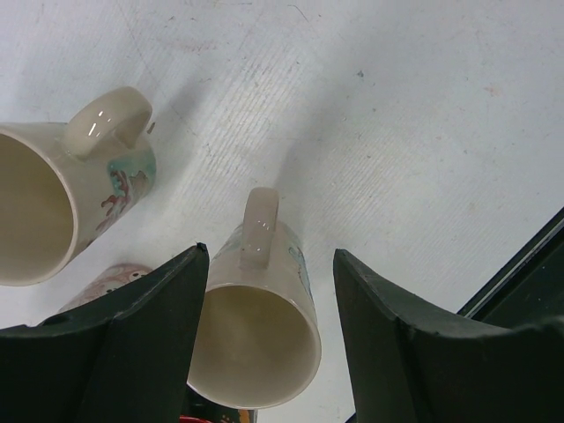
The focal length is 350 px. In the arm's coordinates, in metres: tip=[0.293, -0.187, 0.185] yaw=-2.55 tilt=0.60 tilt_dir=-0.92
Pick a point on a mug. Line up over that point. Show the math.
Mug: pixel (73, 176)
Spot straight below the gripper: (277, 214)
Gap right in the picture ≈ -0.109 m
Gap up in the picture ≈ 0.025 m
Picture right, in the arm's axes = (cos(yaw), sin(yaw)) = (cos(-2.55), sin(-2.55)) = (-0.830, -0.558)
Picture up, in the arm's axes = (-sin(yaw), cos(yaw)) = (0.558, -0.830)
Move = gap right × picture right + gap up × picture up = -0.109 × (-0.830, -0.558) + 0.025 × (0.558, -0.830) = (0.104, 0.040) m
New position = tip + move = (0.293, -0.187) + (0.104, 0.040) = (0.397, -0.147) m
Length of the move = √(0.104² + 0.040²) = 0.111 m
Lined up to begin with (within 0.02 m)? 0.111 ≥ 0.02, so no
